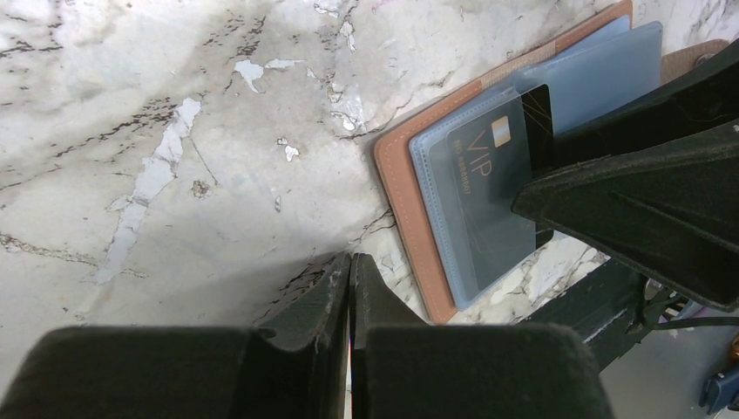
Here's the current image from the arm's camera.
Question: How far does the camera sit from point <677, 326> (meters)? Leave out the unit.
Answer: 0.345

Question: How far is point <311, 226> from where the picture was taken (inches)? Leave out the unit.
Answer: 5.5

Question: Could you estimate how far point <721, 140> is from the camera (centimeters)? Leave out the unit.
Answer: 11.2

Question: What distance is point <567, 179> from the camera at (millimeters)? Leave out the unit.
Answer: 141

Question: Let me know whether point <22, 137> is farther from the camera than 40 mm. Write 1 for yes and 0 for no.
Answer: 1

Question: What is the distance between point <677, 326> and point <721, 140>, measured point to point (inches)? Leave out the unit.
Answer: 12.6

